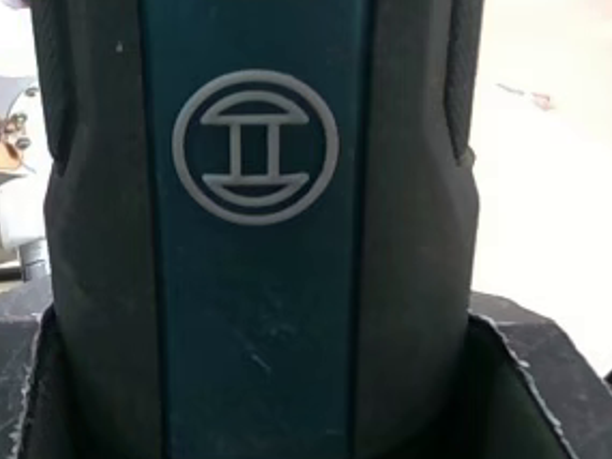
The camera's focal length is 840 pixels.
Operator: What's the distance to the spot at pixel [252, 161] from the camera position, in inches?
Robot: 2.4 inches
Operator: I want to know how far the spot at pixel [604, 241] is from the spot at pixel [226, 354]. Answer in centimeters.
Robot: 34.4 centimeters
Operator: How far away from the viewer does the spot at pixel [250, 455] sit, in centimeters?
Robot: 7.0 centimeters
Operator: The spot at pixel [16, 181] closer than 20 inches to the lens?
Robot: Yes
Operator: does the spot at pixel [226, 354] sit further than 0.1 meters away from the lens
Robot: No
